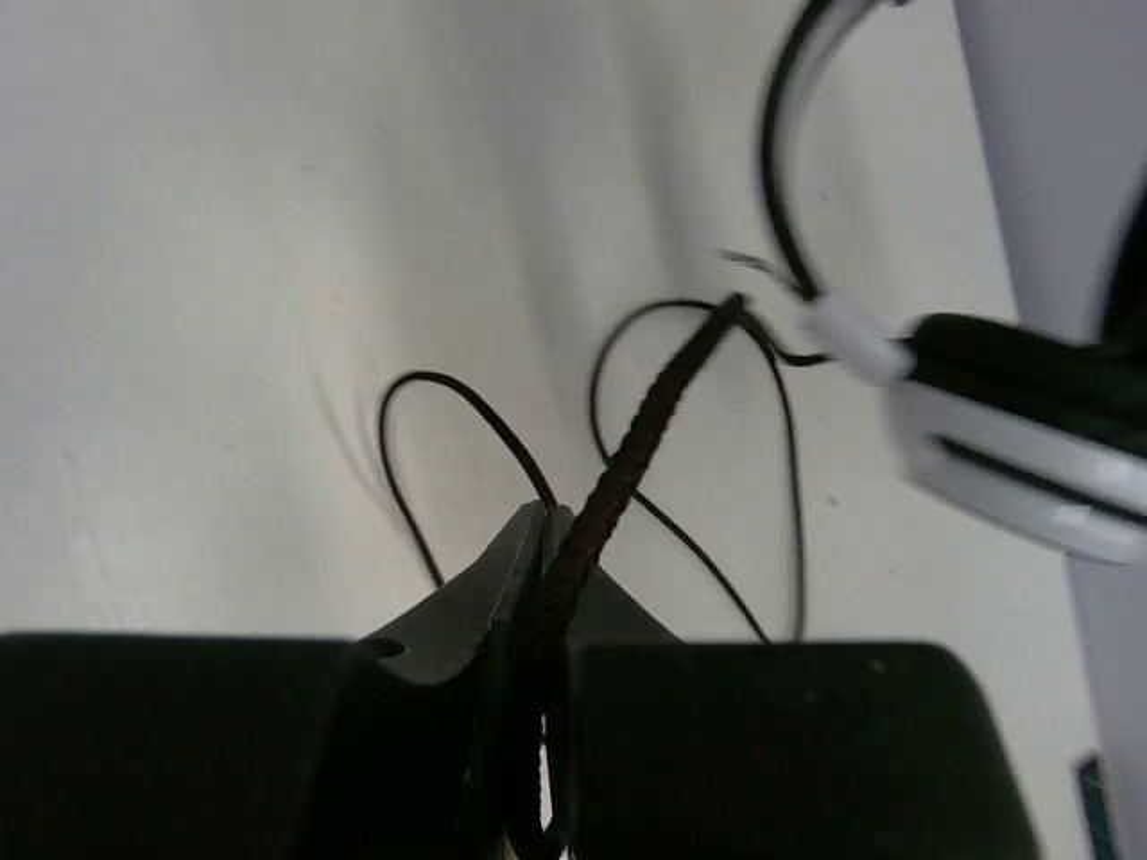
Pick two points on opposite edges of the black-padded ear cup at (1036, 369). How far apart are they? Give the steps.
Actual span ≈ 2.1 cm
Edges: (1021, 416), (1047, 337)
Span in pixels = sqrt((1047 - 1021)^2 + (416 - 337)^2) = 83 px
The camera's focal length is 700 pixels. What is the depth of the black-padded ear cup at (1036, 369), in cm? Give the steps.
Depth = focal length * actual span / span in pixels = 700 * 2.1 / 83 = 17.7 cm
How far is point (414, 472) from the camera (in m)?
0.369
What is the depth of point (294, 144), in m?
0.349
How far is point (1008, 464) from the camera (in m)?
0.189
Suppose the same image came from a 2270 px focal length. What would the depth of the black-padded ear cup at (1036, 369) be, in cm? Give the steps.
Depth = focal length * actual span / span in pixels = 2270 * 2.1 / 83 = 57.4 cm
